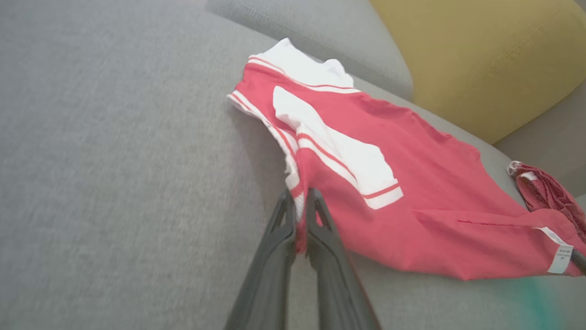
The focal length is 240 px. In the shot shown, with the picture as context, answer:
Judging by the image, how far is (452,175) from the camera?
297 millimetres

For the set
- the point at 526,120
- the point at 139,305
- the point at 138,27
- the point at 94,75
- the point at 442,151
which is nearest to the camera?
the point at 139,305

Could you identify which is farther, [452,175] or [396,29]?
[396,29]

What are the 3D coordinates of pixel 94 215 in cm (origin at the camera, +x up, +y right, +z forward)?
(-2.9, -11.4, 13.6)

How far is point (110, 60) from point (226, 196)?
156mm

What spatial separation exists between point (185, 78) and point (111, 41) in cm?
7.3

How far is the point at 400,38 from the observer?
33.22 inches

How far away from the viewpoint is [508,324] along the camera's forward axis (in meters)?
0.23

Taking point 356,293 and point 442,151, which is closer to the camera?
point 356,293

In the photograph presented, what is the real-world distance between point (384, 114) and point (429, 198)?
12.8cm

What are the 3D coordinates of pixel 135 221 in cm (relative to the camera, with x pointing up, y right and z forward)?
(-3.4, -9.5, 14.3)

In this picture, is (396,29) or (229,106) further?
(396,29)

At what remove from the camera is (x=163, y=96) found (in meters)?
0.20

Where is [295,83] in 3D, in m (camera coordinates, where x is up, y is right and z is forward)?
(0.091, 0.003, 0.273)

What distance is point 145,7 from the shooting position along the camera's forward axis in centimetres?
27.4

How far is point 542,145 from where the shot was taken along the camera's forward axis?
2.135ft

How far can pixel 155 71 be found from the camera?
215mm

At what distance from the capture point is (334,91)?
0.31 metres

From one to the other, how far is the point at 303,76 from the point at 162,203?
219 mm

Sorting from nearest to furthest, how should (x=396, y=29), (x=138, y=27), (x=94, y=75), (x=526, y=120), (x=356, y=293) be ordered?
(x=356, y=293) → (x=94, y=75) → (x=138, y=27) → (x=526, y=120) → (x=396, y=29)

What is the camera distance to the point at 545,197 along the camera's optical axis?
1.304 ft

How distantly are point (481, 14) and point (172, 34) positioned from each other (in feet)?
2.42

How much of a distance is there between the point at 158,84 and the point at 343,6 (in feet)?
2.09
